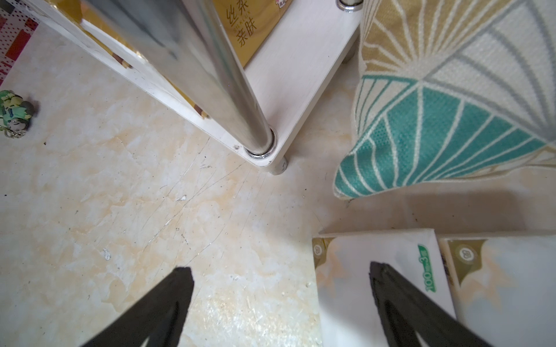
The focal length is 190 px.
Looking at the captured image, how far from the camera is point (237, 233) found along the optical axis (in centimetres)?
21.9

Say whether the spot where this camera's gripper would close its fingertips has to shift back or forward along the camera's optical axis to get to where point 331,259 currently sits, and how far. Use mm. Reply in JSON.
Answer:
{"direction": "forward", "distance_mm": 49}

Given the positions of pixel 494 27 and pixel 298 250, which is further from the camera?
pixel 298 250

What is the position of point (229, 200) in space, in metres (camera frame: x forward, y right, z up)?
(0.231, -0.060, -0.033)

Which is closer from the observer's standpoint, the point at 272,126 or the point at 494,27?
the point at 494,27

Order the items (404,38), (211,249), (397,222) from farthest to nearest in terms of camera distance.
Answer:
(211,249) → (397,222) → (404,38)

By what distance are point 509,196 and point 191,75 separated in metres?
0.273

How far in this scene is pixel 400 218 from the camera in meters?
0.192

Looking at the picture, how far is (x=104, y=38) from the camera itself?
5.70 inches

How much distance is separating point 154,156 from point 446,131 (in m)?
0.309

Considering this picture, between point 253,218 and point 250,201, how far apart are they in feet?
0.058

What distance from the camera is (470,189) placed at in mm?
186

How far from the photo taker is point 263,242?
0.211 meters

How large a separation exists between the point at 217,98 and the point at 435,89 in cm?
10.2

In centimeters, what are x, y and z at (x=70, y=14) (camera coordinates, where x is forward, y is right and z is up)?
(17.0, -18.4, 12.8)

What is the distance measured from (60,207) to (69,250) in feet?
0.217

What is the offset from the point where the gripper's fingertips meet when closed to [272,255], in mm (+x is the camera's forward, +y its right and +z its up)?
(111, -8, -33)

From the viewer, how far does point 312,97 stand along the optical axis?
0.564ft

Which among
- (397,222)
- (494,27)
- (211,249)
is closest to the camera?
(494,27)

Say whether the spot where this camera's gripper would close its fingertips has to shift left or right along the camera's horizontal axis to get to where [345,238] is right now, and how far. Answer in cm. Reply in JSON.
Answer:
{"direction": "right", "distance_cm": 4.9}

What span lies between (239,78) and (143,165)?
0.246 meters

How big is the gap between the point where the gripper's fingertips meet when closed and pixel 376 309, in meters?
0.080

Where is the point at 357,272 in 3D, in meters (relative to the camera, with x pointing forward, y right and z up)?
(0.137, 0.054, -0.067)

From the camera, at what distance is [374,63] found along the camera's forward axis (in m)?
0.117

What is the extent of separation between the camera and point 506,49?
0.079 metres

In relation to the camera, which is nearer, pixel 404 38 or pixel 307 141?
pixel 404 38

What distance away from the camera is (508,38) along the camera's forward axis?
0.257 feet
